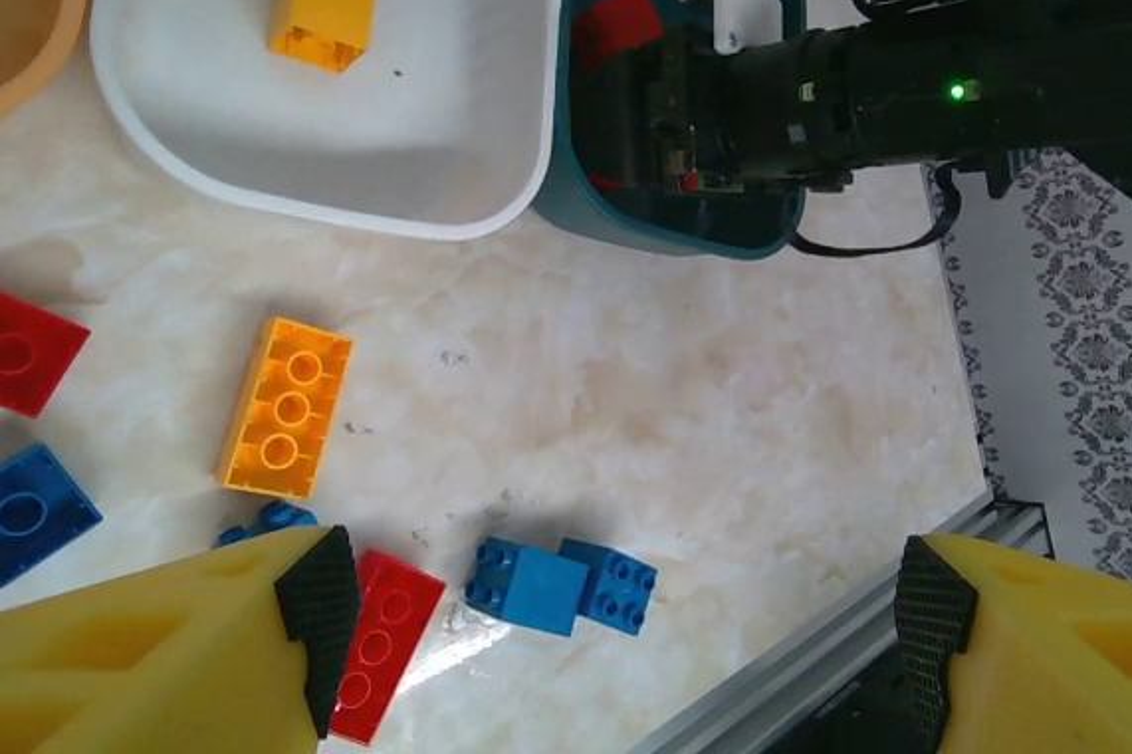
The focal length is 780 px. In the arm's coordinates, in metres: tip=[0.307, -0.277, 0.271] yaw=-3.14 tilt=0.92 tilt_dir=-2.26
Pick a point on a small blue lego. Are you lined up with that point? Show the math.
Small blue lego: pixel (46, 510)
Going straight down, the gripper lands at: (184, 480)
Error right in the picture ≈ -0.042 m
Error up in the picture ≈ -0.008 m
Picture right, in the arm's axes = (cos(yaw), sin(yaw)) = (cos(-3.14), sin(-3.14)) = (-1.000, -0.002)
Picture up, in the arm's axes = (-sin(yaw), cos(yaw)) = (0.002, -1.000)
Move = error right × picture right + error up × picture up = -0.042 × (-1.000, -0.002) + (-0.008) × (0.002, -1.000) = (0.042, 0.008) m
Goal = tip + move = (0.307, -0.277) + (0.042, 0.008) = (0.349, -0.269) m
Distance to move = √(0.042² + 0.008²) = 0.043 m
Lined up (within 0.02 m)? 0.043 ≥ 0.02, so no
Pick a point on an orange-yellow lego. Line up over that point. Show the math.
Orange-yellow lego: pixel (284, 415)
Going straight down, the gripper lands at: (184, 480)
Error right in the picture ≈ 0.028 m
Error up in the picture ≈ 0.024 m
Picture right, in the arm's axes = (cos(yaw), sin(yaw)) = (cos(-3.14), sin(-3.14)) = (-1.000, -0.002)
Picture up, in the arm's axes = (-sin(yaw), cos(yaw)) = (0.002, -1.000)
Move = error right × picture right + error up × picture up = 0.028 × (-1.000, -0.002) + 0.024 × (0.002, -1.000) = (-0.028, -0.024) m
Goal = tip + move = (0.307, -0.277) + (-0.028, -0.024) = (0.279, -0.301) m
Distance to move = √((-0.028)² + (-0.024)²) = 0.037 m
Already lined up (within 0.02 m)? 0.037 ≥ 0.02, so no
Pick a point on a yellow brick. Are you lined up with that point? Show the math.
Yellow brick: pixel (324, 10)
Going straight down, the gripper lands at: (184, 480)
Error right in the picture ≈ 0.023 m
Error up in the picture ≈ 0.181 m
Picture right, in the arm's axes = (cos(yaw), sin(yaw)) = (cos(-3.14), sin(-3.14)) = (-1.000, -0.002)
Picture up, in the arm's axes = (-sin(yaw), cos(yaw)) = (0.002, -1.000)
Move = error right × picture right + error up × picture up = 0.023 × (-1.000, -0.002) + 0.181 × (0.002, -1.000) = (-0.023, -0.181) m
Goal = tip + move = (0.307, -0.277) + (-0.023, -0.181) = (0.284, -0.458) m
Distance to move = √((-0.023)² + (-0.181)²) = 0.182 m
Lined up (within 0.02 m)? 0.182 ≥ 0.02, so no
